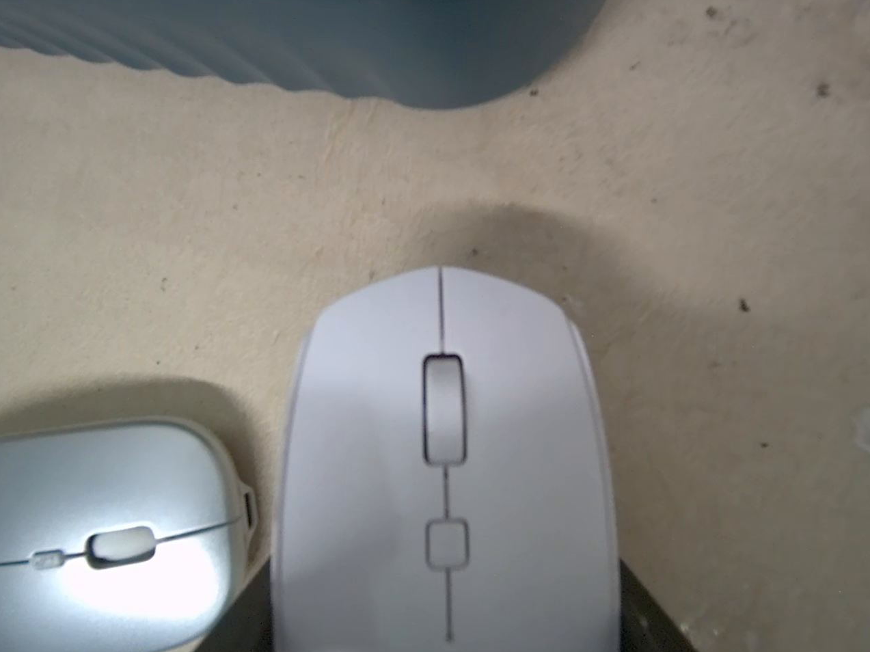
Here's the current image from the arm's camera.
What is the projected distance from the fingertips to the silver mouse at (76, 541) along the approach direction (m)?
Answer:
0.017 metres.
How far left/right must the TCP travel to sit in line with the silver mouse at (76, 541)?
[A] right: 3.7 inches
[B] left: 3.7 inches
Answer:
B
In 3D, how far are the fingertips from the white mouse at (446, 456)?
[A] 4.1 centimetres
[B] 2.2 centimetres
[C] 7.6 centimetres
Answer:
A
